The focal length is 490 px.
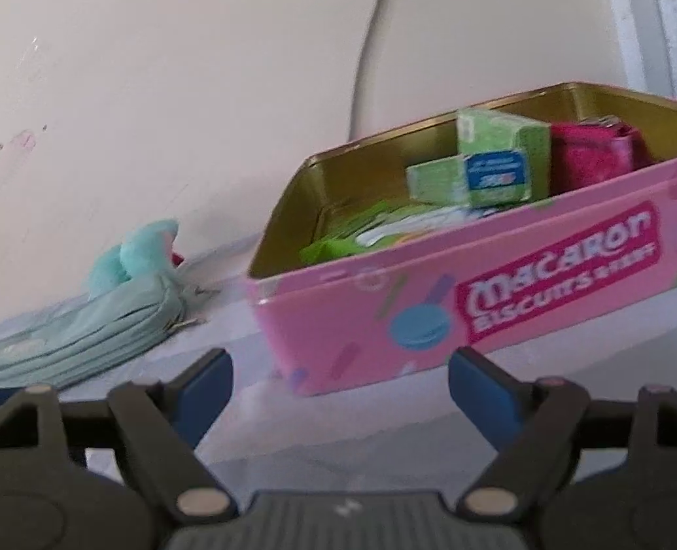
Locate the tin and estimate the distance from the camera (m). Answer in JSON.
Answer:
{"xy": [564, 278], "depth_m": 0.208}

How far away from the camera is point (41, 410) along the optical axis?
75 millimetres

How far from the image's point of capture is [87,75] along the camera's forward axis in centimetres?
47.2

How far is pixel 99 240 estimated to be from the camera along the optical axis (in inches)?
21.89

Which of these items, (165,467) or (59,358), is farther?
(59,358)

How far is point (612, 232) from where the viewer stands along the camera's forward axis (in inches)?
7.75

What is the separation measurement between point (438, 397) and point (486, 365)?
0.341ft

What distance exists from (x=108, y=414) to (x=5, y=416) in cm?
2.1

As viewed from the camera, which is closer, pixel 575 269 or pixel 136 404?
pixel 136 404

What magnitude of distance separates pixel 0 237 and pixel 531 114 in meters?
0.68

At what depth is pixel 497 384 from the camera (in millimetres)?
106

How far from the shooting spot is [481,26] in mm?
470

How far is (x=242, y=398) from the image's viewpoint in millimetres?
266

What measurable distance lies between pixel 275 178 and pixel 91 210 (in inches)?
9.21

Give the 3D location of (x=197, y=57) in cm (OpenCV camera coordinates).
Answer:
(-15.3, -23.2, 47.4)

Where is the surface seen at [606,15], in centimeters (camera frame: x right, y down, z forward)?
(32.1, -30.8, 46.0)

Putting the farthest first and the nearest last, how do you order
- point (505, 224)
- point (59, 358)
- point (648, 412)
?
point (59, 358)
point (505, 224)
point (648, 412)

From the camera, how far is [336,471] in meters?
0.20
